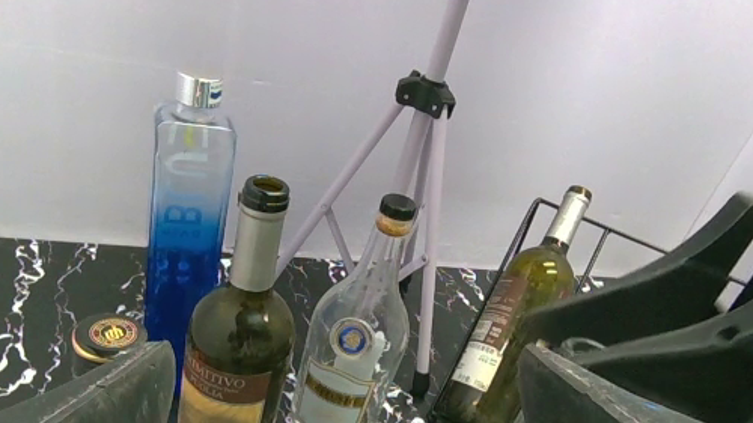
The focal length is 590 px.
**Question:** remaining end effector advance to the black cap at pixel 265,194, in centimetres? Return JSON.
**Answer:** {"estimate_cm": 18.0}

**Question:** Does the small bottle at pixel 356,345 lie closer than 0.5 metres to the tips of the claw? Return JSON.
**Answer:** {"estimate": true}

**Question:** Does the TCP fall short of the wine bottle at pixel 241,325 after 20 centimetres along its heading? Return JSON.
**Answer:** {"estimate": false}

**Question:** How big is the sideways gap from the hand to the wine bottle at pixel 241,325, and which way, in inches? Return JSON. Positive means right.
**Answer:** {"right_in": -2.8}

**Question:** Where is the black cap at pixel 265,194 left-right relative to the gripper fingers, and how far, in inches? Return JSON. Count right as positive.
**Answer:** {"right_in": -2.0}

